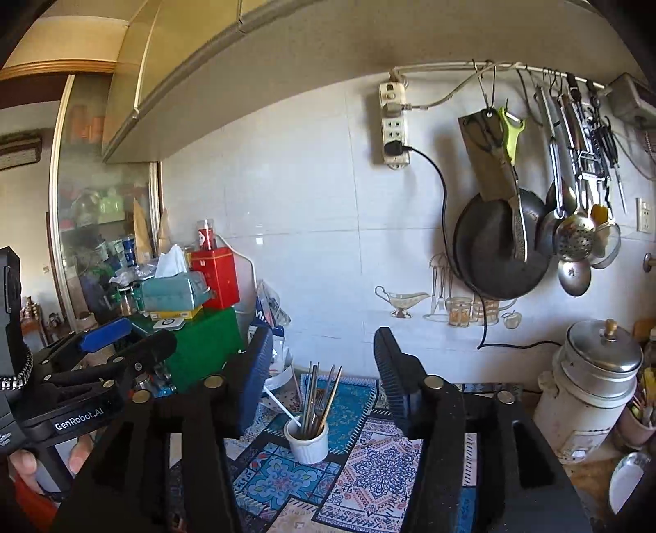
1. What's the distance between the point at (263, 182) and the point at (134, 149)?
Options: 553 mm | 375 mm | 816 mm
553 mm
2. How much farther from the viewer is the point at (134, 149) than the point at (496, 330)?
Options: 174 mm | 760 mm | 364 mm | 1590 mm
174 mm
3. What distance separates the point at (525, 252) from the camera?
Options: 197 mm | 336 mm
336 mm
